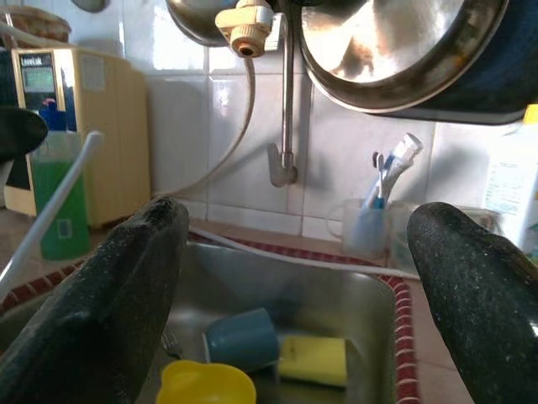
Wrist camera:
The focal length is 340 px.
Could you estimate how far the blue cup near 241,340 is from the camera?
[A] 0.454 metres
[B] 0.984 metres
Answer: A
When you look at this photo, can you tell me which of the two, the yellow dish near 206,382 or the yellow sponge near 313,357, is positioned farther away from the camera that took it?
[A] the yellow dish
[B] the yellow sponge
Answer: B
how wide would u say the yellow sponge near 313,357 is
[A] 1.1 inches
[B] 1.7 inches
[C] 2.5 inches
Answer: C
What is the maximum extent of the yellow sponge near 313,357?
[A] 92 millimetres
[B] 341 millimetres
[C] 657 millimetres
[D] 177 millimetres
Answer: A
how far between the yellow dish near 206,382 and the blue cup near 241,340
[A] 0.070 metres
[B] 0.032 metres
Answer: A
